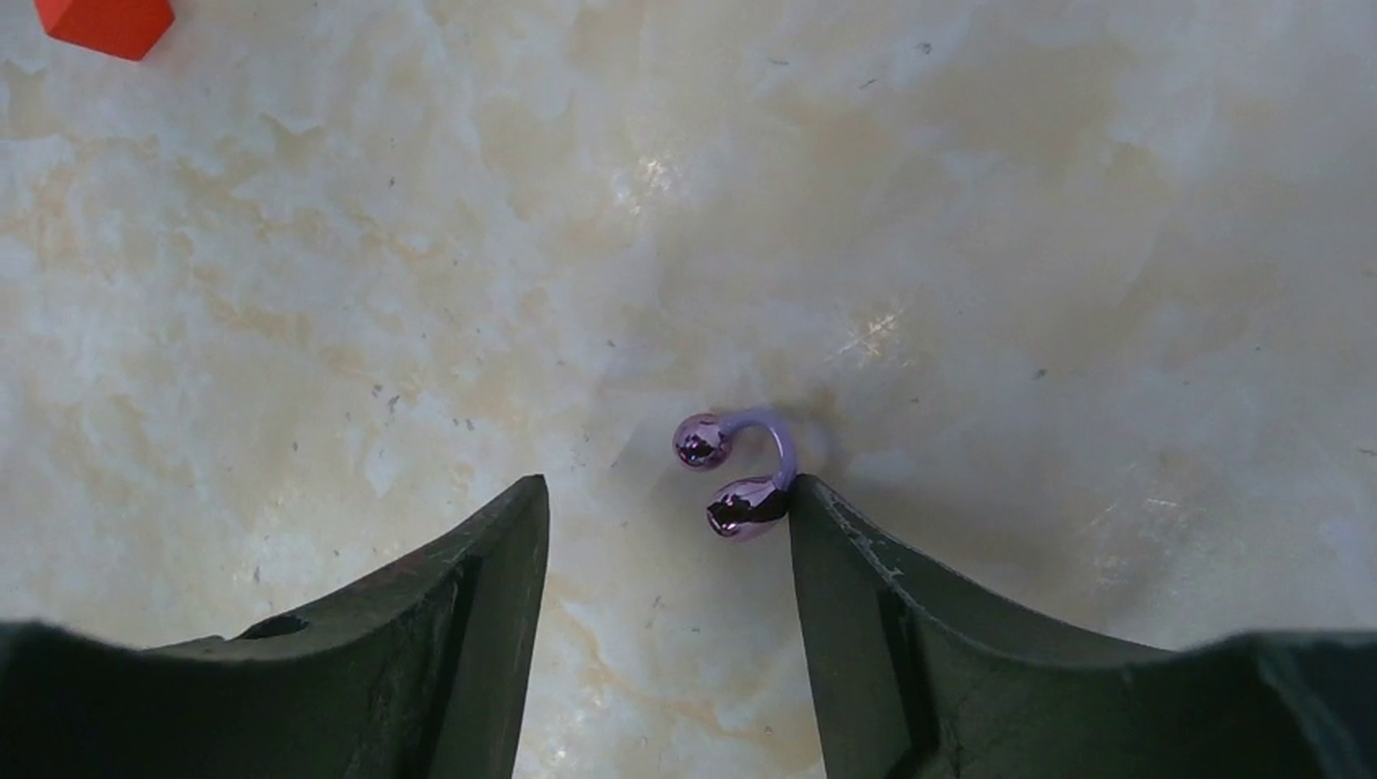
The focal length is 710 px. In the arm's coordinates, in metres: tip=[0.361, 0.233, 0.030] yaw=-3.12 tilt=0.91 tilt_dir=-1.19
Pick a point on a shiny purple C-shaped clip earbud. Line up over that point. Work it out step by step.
Shiny purple C-shaped clip earbud: at (747, 507)
Spot straight below the gripper: (697, 480)
Error right in the image ≈ 0.014 m
Error up in the image ≈ -0.004 m
Image right, in the arm's axes = (cos(yaw), sin(yaw)) = (cos(-3.12), sin(-3.12)) = (-1.000, -0.022)
Image up, in the arm's axes = (-sin(yaw), cos(yaw)) = (0.022, -1.000)
Move = error right × image right + error up × image up = 0.014 × (-1.000, -0.022) + (-0.004) × (0.022, -1.000) = (-0.014, 0.004) m
Target = tip + move = (0.361, 0.233) + (-0.014, 0.004) = (0.347, 0.237) m
Length of the move = √((-0.014)² + 0.004²) = 0.015 m
Lined up before the move (within 0.02 m)? 0.015 < 0.02, so yes
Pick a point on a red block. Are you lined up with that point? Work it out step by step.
Red block: at (112, 36)
Spot straight below the gripper: (697, 480)
Error right in the image ≈ -0.197 m
Error up in the image ≈ 0.129 m
Image right, in the arm's axes = (cos(yaw), sin(yaw)) = (cos(-3.12), sin(-3.12)) = (-1.000, -0.022)
Image up, in the arm's axes = (-sin(yaw), cos(yaw)) = (0.022, -1.000)
Move = error right × image right + error up × image up = -0.197 × (-1.000, -0.022) + 0.129 × (0.022, -1.000) = (0.200, -0.125) m
Target = tip + move = (0.361, 0.233) + (0.200, -0.125) = (0.561, 0.108) m
Length of the move = √(0.200² + (-0.125)²) = 0.236 m
Lined up (within 0.02 m)? 0.236 ≥ 0.02, so no
